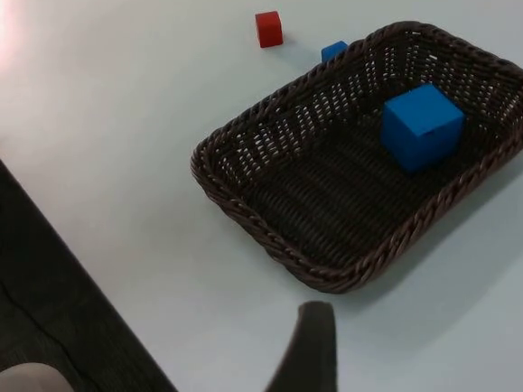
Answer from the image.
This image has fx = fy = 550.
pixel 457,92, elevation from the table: 3.1cm
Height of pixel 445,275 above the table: 0.0cm
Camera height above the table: 39.3cm
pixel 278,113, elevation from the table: 6.1cm
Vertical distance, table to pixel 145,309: 0.0cm
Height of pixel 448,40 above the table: 7.0cm
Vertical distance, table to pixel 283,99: 7.0cm
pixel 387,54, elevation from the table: 5.2cm
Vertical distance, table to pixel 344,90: 4.3cm
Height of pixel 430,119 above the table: 6.8cm
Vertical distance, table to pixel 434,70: 4.1cm
